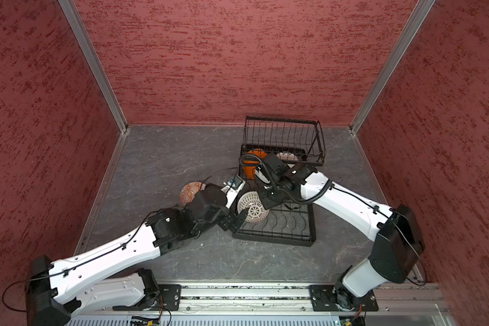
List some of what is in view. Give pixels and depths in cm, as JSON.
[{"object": "black wire dish rack", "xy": [292, 222], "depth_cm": 90.6}, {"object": "aluminium base rail", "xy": [197, 298], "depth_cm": 76.3}]
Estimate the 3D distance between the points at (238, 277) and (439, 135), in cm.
79.5
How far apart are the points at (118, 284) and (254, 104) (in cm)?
88.1
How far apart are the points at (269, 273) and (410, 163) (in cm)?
65.6
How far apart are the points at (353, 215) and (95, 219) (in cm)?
91.4
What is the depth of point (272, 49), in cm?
94.6
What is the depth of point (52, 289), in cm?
39.8
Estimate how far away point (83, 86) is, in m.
0.944
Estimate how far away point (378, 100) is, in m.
1.096
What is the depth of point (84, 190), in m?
0.949
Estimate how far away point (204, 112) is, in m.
1.204
